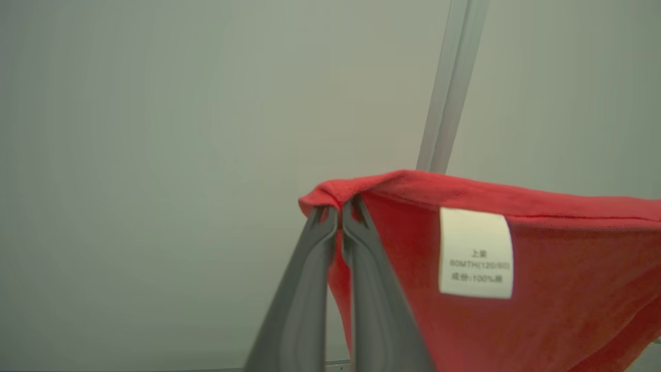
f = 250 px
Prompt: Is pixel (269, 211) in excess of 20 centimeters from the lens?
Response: yes

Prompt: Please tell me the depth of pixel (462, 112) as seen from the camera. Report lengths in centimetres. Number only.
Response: 45.2

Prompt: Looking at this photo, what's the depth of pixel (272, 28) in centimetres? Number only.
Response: 36.5

